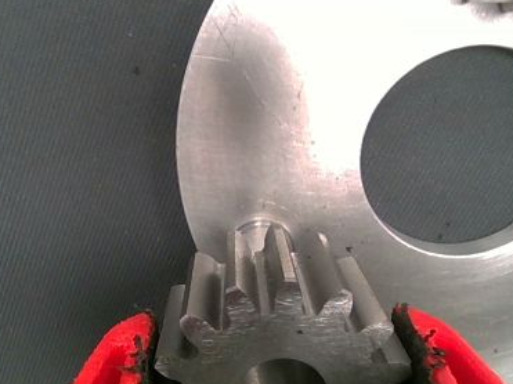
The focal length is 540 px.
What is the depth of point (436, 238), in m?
0.139
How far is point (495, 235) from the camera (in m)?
0.138
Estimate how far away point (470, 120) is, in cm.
12.8
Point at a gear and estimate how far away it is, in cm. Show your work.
Location: (281, 347)
Endpoints: (156, 356), (409, 370)
Apparent size = √((409 − 156)² + (370 − 356)²) = 253 px
Actual size ≈ 3.9 cm
Distance from the camera = focal length × actual size ÷ apparent size = 540 × 3.9 ÷ 253 = 8.3 cm
